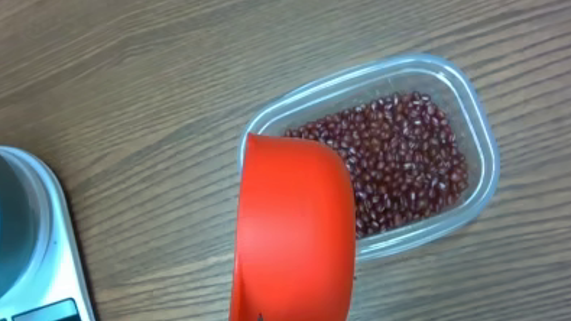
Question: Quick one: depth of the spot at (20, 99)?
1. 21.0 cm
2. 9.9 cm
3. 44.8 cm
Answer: 3

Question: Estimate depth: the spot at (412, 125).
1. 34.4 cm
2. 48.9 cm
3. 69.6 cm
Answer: 1

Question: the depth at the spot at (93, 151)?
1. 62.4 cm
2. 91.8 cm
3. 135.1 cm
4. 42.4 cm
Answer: 4

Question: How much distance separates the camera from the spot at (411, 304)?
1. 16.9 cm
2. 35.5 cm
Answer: 2

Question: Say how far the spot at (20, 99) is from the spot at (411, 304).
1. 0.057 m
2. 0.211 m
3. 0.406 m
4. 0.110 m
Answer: 3

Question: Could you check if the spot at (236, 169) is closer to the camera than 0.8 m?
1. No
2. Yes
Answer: 2

